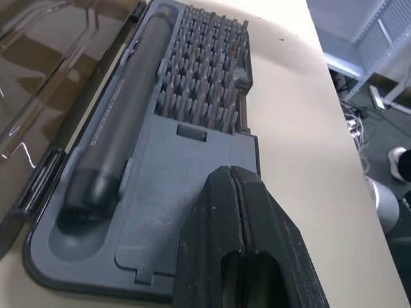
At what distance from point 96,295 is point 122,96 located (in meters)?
0.083

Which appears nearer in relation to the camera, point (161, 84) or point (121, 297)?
point (121, 297)

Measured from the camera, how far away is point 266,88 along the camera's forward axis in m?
0.195

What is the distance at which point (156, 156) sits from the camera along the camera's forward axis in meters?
0.110

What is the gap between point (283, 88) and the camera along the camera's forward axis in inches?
8.07

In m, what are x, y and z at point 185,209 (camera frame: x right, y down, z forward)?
(-0.007, 0.021, 0.094)

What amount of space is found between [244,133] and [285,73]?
0.374 feet

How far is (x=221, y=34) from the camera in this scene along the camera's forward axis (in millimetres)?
197

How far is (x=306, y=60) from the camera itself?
9.99 inches

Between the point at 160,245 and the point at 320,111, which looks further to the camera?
the point at 320,111

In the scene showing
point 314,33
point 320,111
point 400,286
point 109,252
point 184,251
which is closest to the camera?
point 184,251

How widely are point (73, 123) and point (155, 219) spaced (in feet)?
0.209

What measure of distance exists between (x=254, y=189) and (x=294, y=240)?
0.018 metres

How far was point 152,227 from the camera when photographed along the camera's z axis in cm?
8.8

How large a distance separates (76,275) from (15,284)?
0.019 metres

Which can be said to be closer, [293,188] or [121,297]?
[121,297]

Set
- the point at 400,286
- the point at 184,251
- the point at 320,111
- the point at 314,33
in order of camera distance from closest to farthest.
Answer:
the point at 184,251 → the point at 400,286 → the point at 320,111 → the point at 314,33

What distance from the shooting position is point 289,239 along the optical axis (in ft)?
0.198

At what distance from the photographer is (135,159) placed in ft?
0.343

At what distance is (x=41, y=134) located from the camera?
0.103 m

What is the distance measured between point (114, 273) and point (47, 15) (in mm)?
151

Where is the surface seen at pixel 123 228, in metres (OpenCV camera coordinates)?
(-0.028, 0.025, 0.086)

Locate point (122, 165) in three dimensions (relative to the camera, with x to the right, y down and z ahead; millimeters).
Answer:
(-32, 4, 97)
